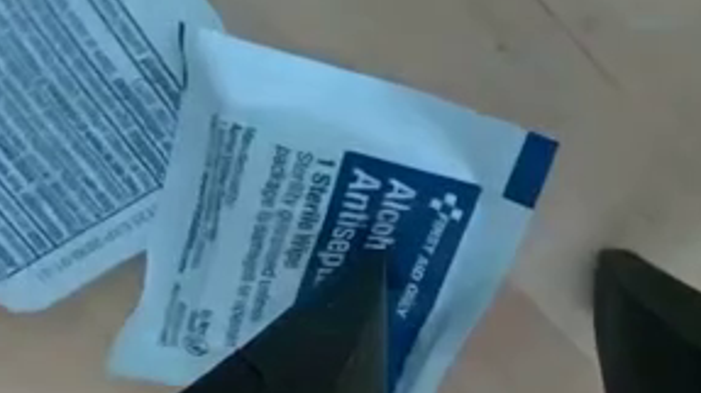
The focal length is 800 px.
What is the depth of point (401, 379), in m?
0.11
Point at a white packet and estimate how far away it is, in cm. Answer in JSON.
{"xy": [272, 157], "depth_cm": 9.5}
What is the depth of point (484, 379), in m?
0.11
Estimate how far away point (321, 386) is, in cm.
6.9
